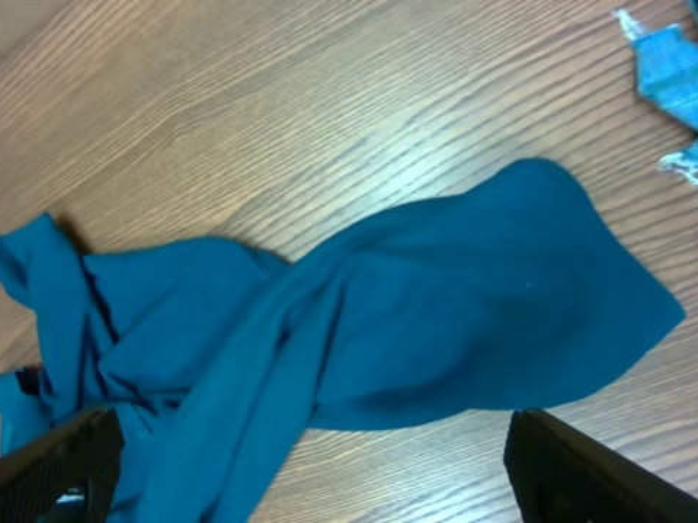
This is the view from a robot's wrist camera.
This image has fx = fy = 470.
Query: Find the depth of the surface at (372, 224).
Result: 36.7cm
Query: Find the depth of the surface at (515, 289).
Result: 34.1cm
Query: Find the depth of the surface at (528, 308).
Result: 34.0cm
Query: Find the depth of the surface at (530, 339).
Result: 34.1cm
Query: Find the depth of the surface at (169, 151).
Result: 41.8cm
